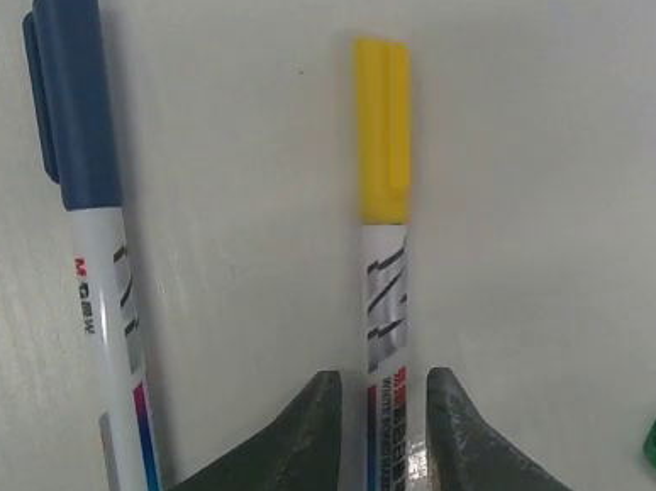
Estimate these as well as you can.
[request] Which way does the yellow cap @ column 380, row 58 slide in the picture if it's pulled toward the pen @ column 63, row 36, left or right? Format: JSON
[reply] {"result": "left"}
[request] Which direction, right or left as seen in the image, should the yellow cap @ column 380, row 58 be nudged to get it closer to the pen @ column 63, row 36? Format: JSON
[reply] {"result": "left"}
